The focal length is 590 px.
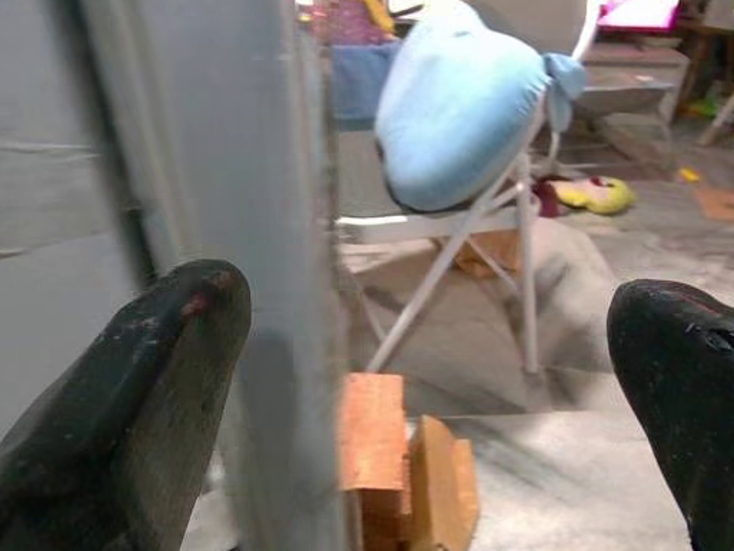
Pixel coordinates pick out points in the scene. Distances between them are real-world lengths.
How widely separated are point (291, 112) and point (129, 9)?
3.7 cm

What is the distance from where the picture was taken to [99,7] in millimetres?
113

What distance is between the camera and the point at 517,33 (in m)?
0.926

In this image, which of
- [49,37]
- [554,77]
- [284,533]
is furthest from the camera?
[554,77]

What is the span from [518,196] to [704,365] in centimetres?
87.6

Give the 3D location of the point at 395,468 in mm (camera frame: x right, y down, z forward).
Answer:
(38, 256, 774)

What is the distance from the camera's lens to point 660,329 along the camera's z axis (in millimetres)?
83

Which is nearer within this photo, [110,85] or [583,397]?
[110,85]

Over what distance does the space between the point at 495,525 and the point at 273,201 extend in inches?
34.95

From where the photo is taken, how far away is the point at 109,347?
70mm

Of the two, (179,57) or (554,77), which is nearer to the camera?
(179,57)

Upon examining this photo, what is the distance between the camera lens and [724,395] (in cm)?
6.8

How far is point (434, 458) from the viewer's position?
3.014 ft

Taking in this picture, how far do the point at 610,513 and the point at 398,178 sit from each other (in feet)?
2.063

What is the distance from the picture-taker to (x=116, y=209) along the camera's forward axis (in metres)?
0.138

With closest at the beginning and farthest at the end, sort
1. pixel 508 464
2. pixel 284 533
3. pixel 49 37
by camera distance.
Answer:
pixel 49 37 → pixel 284 533 → pixel 508 464

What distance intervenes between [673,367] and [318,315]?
0.099m

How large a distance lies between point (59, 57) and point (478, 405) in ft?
3.436

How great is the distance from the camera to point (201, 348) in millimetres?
80

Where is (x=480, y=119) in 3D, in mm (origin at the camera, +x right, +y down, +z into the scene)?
(159, -220, 808)

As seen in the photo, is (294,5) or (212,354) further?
(294,5)

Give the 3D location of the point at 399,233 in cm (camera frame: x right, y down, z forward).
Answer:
(5.1, -6.4, 88.7)

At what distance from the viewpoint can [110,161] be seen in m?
0.132
